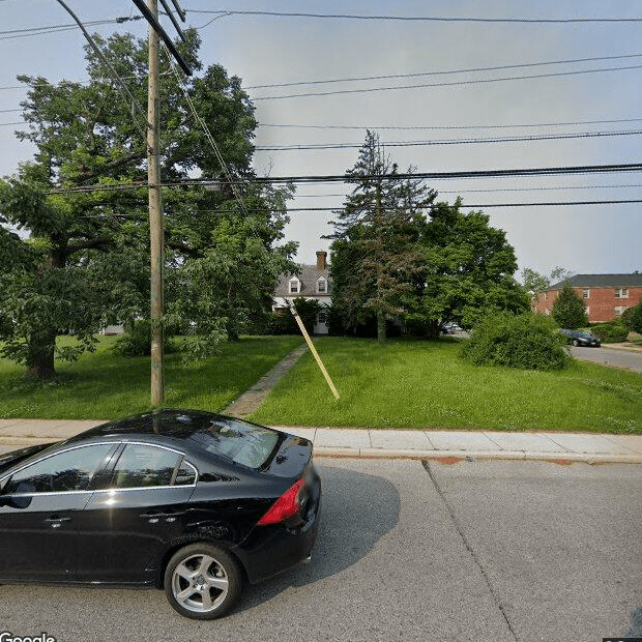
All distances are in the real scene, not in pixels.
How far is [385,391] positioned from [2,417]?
377 inches

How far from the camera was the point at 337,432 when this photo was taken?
746 cm

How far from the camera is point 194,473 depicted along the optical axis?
302 cm

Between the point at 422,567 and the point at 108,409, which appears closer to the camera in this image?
the point at 422,567

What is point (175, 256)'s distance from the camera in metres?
14.6

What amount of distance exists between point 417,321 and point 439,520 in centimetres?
2759

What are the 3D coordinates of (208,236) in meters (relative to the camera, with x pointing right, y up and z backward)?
(-4.75, 3.57, -15.38)

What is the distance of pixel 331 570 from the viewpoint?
3393 mm

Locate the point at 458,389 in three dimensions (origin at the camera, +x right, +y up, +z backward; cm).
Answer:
(392, -197, -1031)

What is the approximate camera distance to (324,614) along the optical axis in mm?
2866

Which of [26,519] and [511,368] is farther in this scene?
[511,368]

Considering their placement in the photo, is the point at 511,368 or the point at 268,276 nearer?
the point at 268,276

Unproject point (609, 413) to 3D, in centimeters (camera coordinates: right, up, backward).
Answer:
(659, -212, -823)

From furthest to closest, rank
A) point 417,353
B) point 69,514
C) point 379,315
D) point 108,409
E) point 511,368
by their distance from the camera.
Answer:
point 379,315, point 417,353, point 511,368, point 108,409, point 69,514

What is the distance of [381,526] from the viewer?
413cm

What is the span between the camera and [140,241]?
12.3 metres

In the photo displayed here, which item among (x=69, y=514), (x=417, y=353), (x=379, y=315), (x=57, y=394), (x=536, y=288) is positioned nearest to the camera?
(x=69, y=514)

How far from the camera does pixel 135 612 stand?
2.91 m

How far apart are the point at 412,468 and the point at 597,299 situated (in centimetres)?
6425

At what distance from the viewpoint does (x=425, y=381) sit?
1137 centimetres

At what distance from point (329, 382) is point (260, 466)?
6224 mm

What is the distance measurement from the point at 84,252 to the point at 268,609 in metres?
15.1

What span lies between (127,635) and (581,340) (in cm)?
3634
